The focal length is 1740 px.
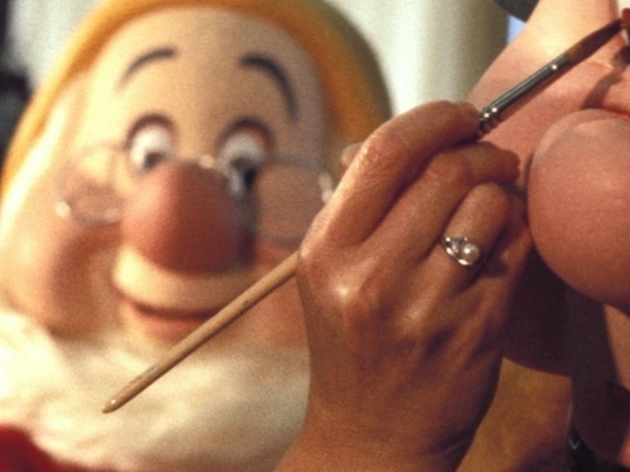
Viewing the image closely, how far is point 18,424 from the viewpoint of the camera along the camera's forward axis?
1.29 meters

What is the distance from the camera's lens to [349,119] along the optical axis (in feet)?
4.48

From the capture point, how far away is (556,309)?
658 mm

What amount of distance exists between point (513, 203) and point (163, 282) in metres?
0.68

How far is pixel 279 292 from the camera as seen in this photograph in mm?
1347

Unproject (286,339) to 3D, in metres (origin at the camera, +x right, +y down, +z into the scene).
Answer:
(-0.02, 0.08, 1.30)

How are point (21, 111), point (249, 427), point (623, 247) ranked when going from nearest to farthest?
1. point (623, 247)
2. point (249, 427)
3. point (21, 111)

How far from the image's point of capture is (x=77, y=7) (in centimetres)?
586

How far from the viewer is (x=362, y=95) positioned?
1368 millimetres

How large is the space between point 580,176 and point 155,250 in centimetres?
68

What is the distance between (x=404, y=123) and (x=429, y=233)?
0.04 m

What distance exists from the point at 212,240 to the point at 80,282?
0.13 metres

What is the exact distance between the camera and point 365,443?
61cm

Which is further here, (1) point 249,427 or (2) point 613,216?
(1) point 249,427

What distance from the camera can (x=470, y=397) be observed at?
24.2 inches

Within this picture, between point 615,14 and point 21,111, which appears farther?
point 21,111

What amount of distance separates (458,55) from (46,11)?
1687mm

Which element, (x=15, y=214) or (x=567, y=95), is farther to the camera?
(x=15, y=214)

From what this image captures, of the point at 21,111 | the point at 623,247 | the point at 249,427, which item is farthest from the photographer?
the point at 21,111

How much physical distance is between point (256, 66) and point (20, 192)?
0.71 ft

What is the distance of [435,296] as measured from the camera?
59 cm

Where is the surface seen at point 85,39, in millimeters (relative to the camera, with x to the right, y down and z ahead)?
(-184, -158, 1386)

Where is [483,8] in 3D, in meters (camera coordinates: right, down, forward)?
(0.46, -0.62, 4.84)
